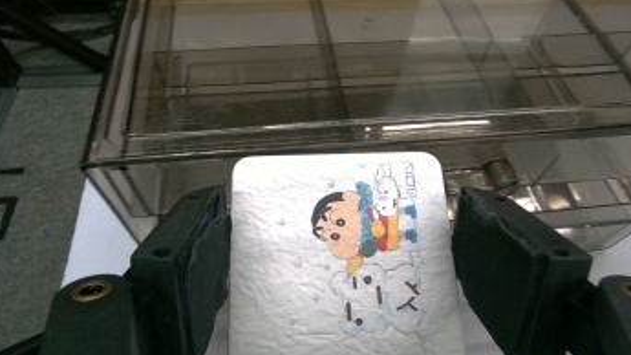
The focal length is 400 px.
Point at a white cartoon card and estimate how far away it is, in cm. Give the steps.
Pixel: (344, 268)
Endpoints: (231, 267), (452, 262)
Apparent span = sqrt((452 - 231)^2 + (267 - 262)^2) = 221 px
True span: about 5.3 cm
Depth = focal length * true span / apparent span = 400 * 5.3 / 221 = 9.6 cm
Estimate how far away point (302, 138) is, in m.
0.119
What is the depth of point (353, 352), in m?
0.090
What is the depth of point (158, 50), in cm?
16.4
